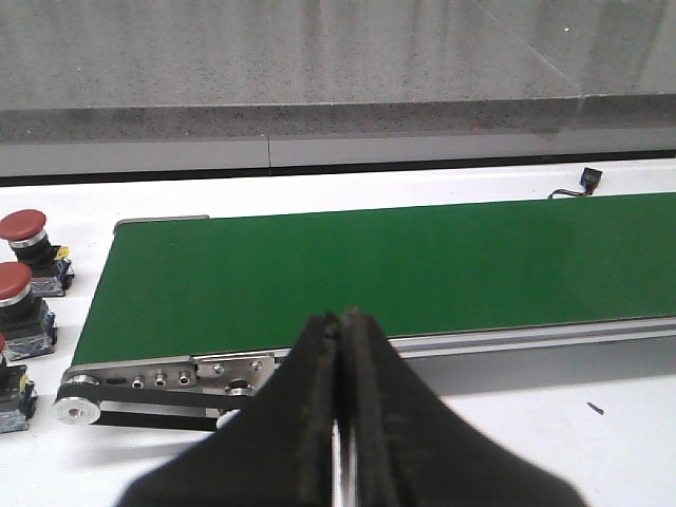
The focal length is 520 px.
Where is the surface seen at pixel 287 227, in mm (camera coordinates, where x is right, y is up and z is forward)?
(-44, 2, 446)

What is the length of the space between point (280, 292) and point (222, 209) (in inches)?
8.78

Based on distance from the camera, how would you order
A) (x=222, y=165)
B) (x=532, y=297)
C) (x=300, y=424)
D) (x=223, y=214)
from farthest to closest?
1. (x=222, y=165)
2. (x=223, y=214)
3. (x=532, y=297)
4. (x=300, y=424)

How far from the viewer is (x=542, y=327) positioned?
1.198 ft

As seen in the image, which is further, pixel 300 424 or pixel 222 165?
pixel 222 165

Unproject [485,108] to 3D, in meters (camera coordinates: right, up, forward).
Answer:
(0.171, 0.142, 0.607)

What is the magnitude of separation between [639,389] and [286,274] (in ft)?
0.947

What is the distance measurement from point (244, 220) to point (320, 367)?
376 mm

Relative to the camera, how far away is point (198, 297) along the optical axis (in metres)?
0.379

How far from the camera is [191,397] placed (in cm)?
33.1

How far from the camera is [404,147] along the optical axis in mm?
643

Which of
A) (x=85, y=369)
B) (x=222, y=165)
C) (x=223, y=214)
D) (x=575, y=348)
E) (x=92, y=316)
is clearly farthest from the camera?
(x=222, y=165)

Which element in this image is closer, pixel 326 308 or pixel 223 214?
pixel 326 308

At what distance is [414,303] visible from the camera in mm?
378

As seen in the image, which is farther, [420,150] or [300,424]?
[420,150]

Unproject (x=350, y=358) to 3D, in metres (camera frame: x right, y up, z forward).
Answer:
(0.002, -0.024, 0.097)

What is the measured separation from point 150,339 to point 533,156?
0.531m

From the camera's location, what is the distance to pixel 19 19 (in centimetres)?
78.6

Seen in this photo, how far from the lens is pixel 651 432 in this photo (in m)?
0.377

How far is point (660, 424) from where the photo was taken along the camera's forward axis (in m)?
0.382

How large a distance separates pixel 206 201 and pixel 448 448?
1.823ft

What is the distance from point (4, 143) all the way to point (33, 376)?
296 millimetres

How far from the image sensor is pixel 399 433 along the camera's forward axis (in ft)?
0.216
